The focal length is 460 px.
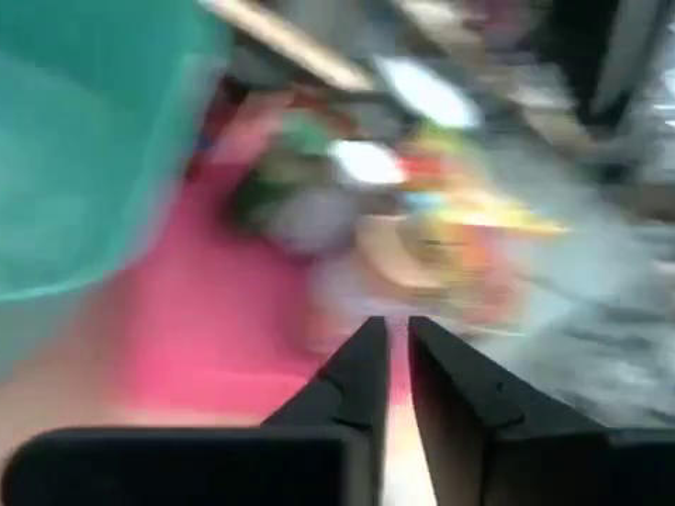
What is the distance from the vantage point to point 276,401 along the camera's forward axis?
0.30 m

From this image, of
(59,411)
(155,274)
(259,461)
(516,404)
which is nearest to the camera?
(259,461)

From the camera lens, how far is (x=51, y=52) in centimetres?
32.8

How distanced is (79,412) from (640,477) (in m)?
0.26

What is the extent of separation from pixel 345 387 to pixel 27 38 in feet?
1.23

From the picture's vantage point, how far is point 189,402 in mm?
267

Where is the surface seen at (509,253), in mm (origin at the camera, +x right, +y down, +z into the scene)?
(130, 1, 337)

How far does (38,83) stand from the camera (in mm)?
332

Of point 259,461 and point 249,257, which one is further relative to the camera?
point 249,257

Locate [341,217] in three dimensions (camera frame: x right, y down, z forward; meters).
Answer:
(0.003, -0.025, 0.324)

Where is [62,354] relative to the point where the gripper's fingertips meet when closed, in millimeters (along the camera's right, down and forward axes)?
(-159, 35, 133)

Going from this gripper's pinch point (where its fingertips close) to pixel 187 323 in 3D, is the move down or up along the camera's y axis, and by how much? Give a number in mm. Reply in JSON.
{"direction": "down", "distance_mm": 27}

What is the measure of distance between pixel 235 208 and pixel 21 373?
184mm

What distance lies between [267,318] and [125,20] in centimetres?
22.5

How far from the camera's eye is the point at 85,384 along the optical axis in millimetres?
240

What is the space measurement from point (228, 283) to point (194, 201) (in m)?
0.08

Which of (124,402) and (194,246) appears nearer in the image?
(124,402)

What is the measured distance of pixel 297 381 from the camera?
325mm

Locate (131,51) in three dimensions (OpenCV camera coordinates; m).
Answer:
(-0.139, -0.136, 0.308)

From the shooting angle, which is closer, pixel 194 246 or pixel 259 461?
pixel 259 461

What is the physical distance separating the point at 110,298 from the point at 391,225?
0.18 meters

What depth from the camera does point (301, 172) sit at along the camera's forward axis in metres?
0.34

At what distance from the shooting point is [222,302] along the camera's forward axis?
0.32m

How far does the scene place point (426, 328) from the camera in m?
0.10

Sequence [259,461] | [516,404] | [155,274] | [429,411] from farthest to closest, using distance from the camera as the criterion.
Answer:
[155,274] → [429,411] → [516,404] → [259,461]

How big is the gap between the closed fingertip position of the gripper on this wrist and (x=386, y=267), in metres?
0.19

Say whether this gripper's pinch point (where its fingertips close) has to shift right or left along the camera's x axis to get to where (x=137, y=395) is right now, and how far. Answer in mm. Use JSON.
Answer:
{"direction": "left", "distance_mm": 124}
